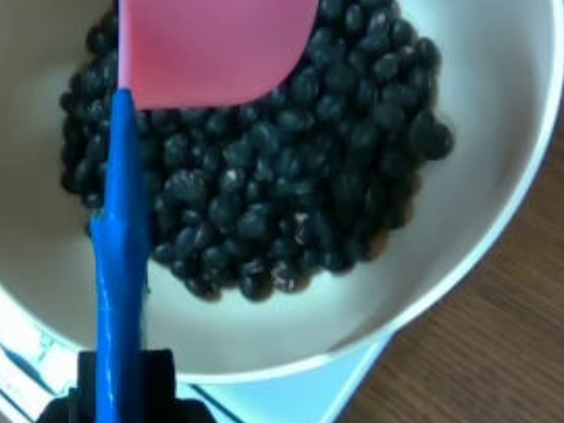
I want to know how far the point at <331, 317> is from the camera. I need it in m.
about 0.196m

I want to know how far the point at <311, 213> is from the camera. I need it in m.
about 0.215m

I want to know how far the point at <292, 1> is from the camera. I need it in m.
about 0.124m

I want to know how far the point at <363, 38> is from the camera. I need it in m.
about 0.221m

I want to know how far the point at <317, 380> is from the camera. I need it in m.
about 0.235m

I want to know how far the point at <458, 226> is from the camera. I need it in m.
about 0.185m

